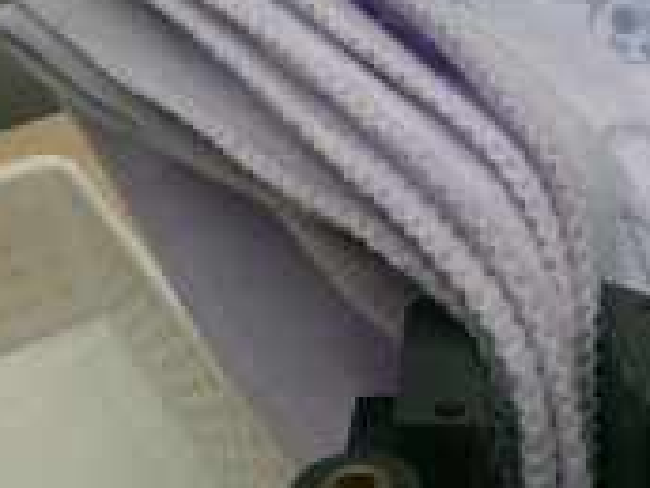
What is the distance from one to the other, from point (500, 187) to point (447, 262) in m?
0.012

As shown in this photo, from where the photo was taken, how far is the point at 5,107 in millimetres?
1713

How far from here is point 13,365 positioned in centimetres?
38.4

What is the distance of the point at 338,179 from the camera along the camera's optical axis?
0.096 m

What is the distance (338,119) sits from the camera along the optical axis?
3.78 inches

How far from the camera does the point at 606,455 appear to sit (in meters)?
0.086

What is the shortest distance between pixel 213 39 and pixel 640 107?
9.4cm

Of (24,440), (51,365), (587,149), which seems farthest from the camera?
(51,365)

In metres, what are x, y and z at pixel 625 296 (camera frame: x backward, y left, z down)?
(-0.098, -0.037, 0.006)

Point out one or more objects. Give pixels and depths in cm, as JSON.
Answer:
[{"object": "towel", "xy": [538, 421], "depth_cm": 8.6}]

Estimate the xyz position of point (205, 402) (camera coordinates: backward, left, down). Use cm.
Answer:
(-30.2, 4.2, 5.8)

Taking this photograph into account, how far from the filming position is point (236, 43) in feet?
0.334

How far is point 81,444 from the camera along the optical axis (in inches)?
13.70

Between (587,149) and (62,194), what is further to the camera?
(62,194)

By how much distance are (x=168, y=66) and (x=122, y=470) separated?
25.9 centimetres

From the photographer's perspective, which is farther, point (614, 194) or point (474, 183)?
point (614, 194)

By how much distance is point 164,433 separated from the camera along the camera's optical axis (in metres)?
0.349

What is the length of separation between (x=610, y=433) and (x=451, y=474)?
0.073 feet
